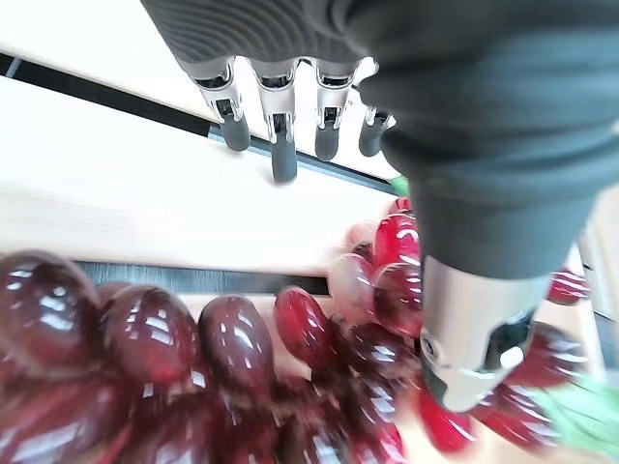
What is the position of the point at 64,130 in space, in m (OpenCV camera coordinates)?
(-0.107, -0.051, 0.129)

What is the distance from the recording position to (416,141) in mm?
59

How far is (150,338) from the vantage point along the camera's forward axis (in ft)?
0.286

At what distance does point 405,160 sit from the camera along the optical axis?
0.061 metres

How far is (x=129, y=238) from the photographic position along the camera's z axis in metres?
0.133

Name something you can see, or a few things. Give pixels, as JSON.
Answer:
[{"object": "grapes", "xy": [194, 349]}]

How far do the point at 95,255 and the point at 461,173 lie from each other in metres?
0.137

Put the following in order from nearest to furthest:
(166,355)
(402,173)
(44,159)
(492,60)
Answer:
(492,60) < (402,173) < (166,355) < (44,159)

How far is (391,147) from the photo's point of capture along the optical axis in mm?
64

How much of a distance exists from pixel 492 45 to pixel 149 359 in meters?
0.104

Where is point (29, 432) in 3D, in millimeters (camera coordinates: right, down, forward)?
(-66, 42, 69)

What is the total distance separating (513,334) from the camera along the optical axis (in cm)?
7.6

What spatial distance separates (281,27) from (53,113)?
0.120 metres

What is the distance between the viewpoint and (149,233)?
0.455 ft

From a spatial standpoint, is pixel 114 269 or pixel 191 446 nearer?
pixel 191 446

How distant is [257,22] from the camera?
0.226 feet

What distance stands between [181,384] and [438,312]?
0.077 meters
